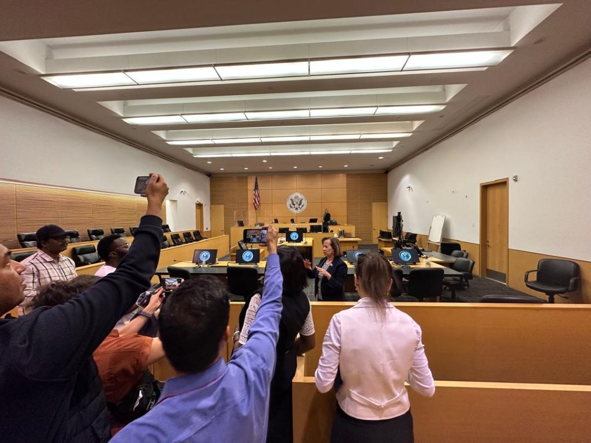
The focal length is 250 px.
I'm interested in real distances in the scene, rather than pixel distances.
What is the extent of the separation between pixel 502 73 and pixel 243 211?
1252cm

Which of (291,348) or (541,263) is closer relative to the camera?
(291,348)

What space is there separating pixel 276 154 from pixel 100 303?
9.97 metres

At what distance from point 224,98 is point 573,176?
22.3 ft

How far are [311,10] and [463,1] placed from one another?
1.70m

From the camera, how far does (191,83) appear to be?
466 centimetres

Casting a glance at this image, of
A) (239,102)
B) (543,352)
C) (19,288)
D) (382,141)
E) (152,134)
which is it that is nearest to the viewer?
(19,288)

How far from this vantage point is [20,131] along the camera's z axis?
16.8 ft

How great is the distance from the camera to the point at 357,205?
14602 millimetres

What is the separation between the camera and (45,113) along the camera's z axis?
5.62 m

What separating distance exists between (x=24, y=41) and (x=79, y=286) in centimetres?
517

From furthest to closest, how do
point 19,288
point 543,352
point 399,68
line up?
point 399,68
point 543,352
point 19,288

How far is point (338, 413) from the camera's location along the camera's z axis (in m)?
1.21

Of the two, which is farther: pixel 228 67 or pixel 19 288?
pixel 228 67

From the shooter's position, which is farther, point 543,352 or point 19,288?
point 543,352

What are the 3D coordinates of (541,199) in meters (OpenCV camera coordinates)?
(4.55, -0.41, 4.70)

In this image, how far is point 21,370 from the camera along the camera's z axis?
0.55m

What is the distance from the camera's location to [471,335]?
2.48 meters

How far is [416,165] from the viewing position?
1042 centimetres

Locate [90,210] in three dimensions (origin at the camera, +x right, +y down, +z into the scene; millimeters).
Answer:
(-5909, -308, 7348)

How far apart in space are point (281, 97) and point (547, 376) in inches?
246

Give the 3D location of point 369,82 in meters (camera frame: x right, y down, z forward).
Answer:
(1.36, -2.56, 4.68)

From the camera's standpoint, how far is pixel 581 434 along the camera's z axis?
1.47 metres
